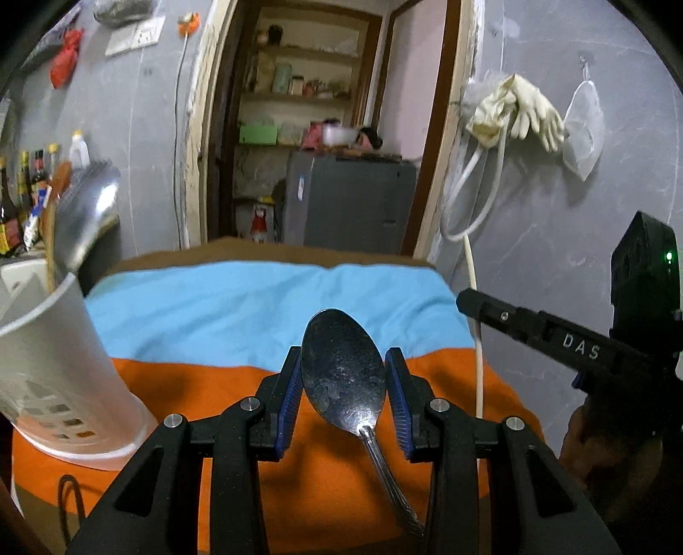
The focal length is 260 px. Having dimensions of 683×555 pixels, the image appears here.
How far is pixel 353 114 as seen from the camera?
1.594 m

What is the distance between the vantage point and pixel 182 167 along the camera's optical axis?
1.651 feet

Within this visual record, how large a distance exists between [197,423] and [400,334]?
0.790 feet

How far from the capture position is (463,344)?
0.952 feet

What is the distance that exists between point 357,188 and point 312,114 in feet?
3.539

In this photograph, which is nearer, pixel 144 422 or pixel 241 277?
pixel 144 422

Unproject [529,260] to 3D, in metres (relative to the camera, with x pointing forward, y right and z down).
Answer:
(0.571, 0.501, -0.074)

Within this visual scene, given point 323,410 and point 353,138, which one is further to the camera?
point 353,138

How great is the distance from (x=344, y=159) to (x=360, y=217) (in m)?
0.263

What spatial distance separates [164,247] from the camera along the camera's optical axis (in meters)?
0.582

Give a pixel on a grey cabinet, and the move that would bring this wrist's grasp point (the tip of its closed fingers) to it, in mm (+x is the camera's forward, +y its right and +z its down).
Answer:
[350, 200], offset (922, 31, -399)

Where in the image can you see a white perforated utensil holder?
(56, 363)

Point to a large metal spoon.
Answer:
[86, 217]

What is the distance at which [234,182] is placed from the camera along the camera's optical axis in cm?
167.1

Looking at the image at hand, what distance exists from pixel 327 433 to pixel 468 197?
815 mm

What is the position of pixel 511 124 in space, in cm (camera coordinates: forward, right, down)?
(47.4, 43.5, -42.4)

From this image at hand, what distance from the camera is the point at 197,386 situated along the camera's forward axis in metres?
0.177

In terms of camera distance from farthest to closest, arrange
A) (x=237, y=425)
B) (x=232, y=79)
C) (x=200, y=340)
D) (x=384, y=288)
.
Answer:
(x=232, y=79)
(x=384, y=288)
(x=200, y=340)
(x=237, y=425)

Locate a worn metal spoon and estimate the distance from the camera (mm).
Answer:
(341, 366), 109 mm

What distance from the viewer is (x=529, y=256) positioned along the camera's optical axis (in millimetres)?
569

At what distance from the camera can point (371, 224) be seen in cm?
115.0
